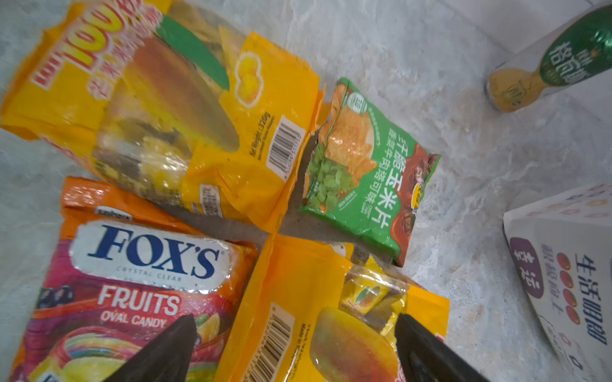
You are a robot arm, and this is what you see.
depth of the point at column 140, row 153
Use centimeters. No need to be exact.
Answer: Around 13 centimeters.
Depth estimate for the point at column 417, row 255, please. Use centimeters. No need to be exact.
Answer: The point at column 417, row 255 sits about 24 centimeters away.
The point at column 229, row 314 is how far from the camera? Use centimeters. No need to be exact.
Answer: Estimated at 15 centimeters.
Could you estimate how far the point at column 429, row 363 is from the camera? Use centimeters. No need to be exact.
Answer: It's about 7 centimeters away.
